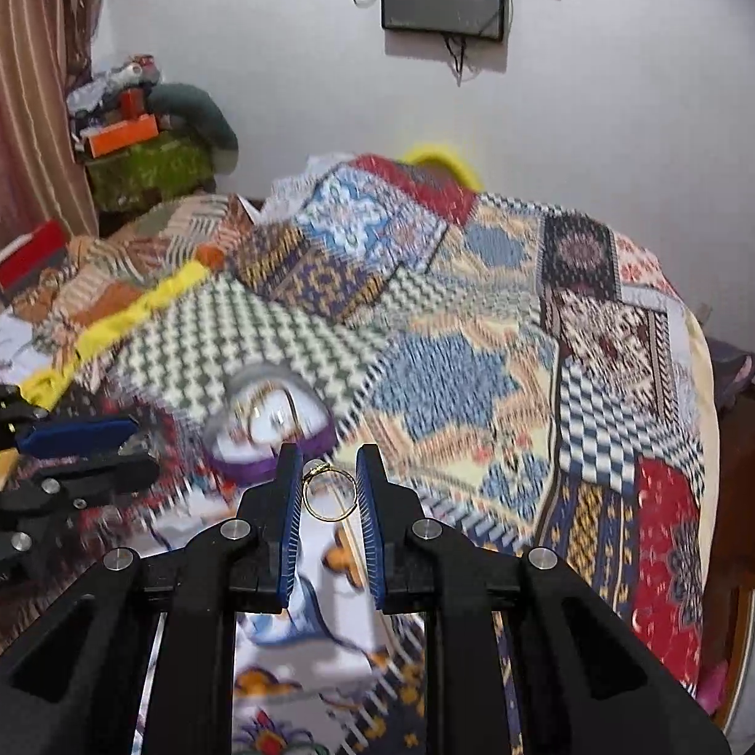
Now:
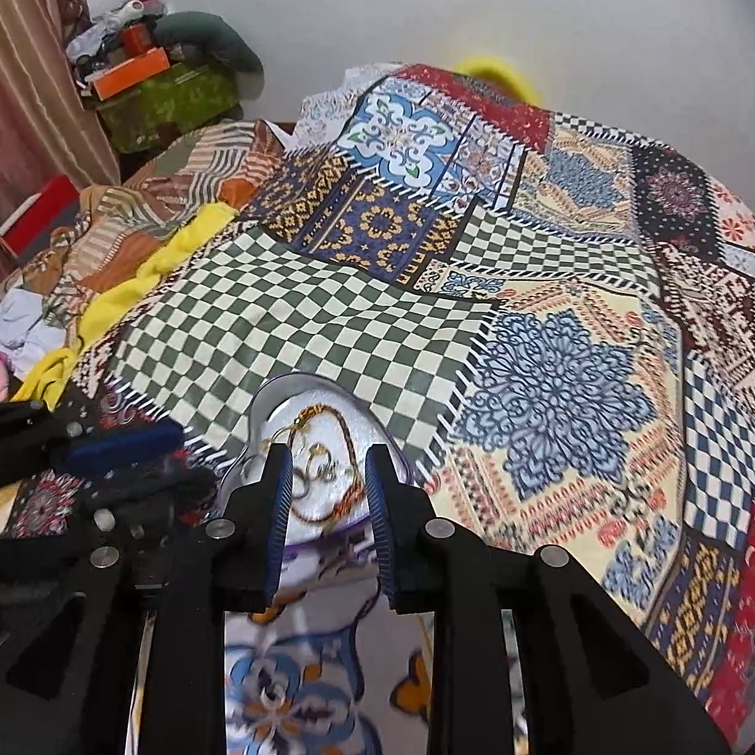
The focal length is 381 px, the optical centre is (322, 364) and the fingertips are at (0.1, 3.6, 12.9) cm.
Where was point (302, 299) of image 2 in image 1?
[263, 327]
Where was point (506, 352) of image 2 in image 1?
[405, 358]
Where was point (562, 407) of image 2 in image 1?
[446, 388]
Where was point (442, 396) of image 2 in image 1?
[358, 384]
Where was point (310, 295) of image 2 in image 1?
[269, 325]
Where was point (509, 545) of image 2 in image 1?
[404, 467]
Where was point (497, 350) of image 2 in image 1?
[399, 357]
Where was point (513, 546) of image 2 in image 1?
[407, 467]
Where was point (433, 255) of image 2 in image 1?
[362, 303]
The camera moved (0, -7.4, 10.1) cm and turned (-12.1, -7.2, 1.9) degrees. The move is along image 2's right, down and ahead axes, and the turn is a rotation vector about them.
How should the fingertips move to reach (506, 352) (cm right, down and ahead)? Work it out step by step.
Match in image 1: (405, 358)
Lens distortion: significant, but it mostly cancels in the depth
Without the rotation = (405, 358) rotated by (12.1, 7.2, -1.9) degrees = (458, 270)
Shift in y = 270 − 352 = -82 px
Pixels from centre = 270 − 364 = -94 px
Depth = (focal length × move down − pixels from centre × move ahead) ÷ shift = (381 × (-7.4) − (-94) × 10.1) ÷ (-82) = (-2819.4 − (-949.4)) ÷ (-82) = -1870 ÷ (-82) = 22.8 cm
Right of the camera ≈ 12.0 cm
Down from the camera ≈ -0.8 cm
From the fingertips = (right, down, depth) − fingertips = (12.0, -0.8, 22.8) − (0.1, 3.6, 12.9) = (11.9, -4.4, 9.9) cm
Would closing now pinch that exact spot? no
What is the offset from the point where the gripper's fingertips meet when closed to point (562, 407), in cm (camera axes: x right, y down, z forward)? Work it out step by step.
Match in image 1: (446, 388)
Lens distortion: significant, but it mostly cancels in the depth
Without the rotation = (446, 388) rotated by (12.1, 7.2, -1.9) degrees = (503, 301)
Shift in y = 301 − 407 = -106 px
Pixels from centre = 301 − 364 = -63 px
Depth = (focal length × move down − pixels from centre × move ahead) ÷ shift = (381 × (-7.4) − (-63) × 10.1) ÷ (-106) = (-2819.4 − (-636.3)) ÷ (-106) = -2183.1 ÷ (-106) = 20.6 cm
Right of the camera ≈ 15.3 cm
Down from the camera ≈ 2.7 cm
From the fingertips = (right, down, depth) − fingertips = (15.3, 2.7, 20.6) − (0.1, 3.6, 12.9) = (15.2, -0.9, 7.7) cm
Would closing now pinch that exact spot? no
